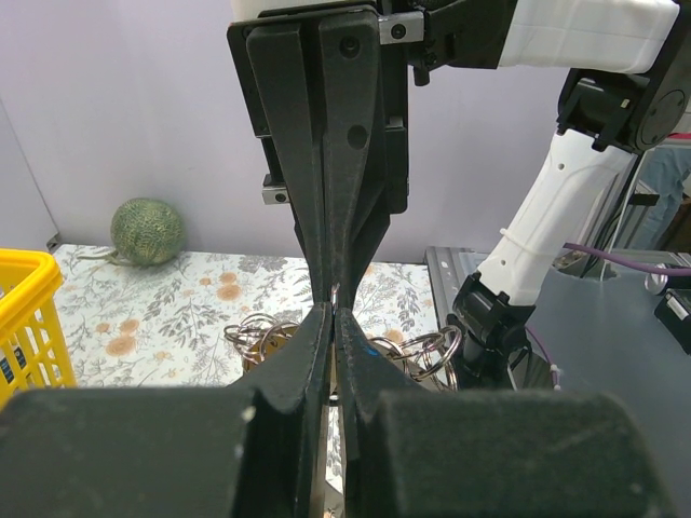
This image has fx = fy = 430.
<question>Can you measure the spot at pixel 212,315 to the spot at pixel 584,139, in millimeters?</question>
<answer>550 millimeters.</answer>
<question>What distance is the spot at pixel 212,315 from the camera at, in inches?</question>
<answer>26.4 inches.</answer>
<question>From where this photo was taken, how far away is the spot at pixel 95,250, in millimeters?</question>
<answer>805 millimeters.</answer>
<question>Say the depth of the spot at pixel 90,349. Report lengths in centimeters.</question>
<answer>60.6 centimeters.</answer>
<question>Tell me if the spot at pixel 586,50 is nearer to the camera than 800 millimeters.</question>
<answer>Yes.</answer>
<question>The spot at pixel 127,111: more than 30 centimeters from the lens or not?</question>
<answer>Yes.</answer>
